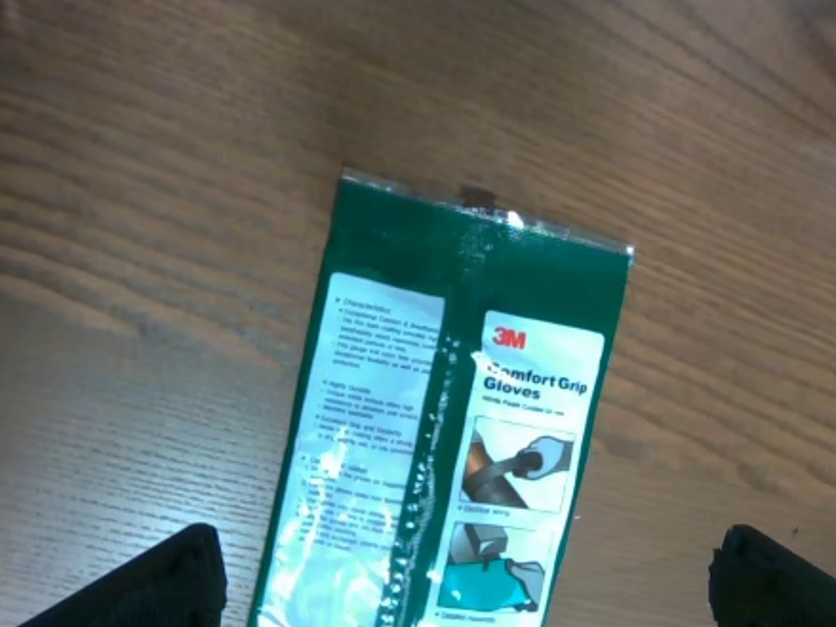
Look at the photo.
Query: how much further forward from the fingertips to the mint-green packet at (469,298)
Result: 18.6cm
